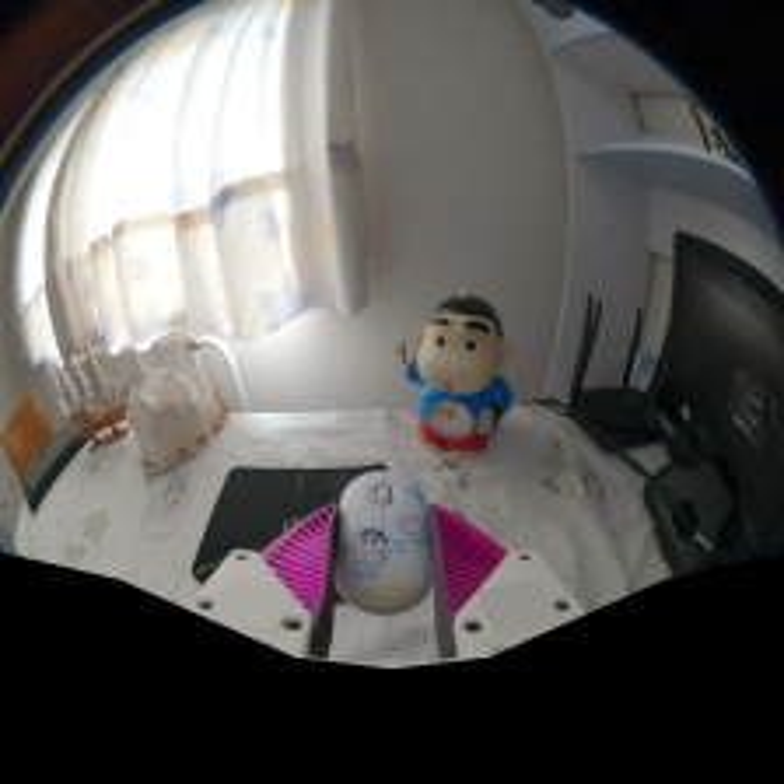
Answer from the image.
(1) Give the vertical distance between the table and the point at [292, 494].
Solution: Approx. 0.0 cm.
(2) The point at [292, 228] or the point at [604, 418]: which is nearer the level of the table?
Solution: The point at [604, 418].
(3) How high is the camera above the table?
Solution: Approx. 32.6 cm.
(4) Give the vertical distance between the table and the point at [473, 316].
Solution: Approx. 20.7 cm.
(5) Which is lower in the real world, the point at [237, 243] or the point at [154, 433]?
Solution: The point at [154, 433].
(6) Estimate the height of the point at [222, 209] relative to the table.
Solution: Approx. 38.7 cm.
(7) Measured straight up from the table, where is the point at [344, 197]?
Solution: Approx. 36.8 cm.
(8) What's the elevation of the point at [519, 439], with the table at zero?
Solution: Approx. 0.0 cm.
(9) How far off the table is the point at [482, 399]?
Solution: Approx. 9.9 cm.
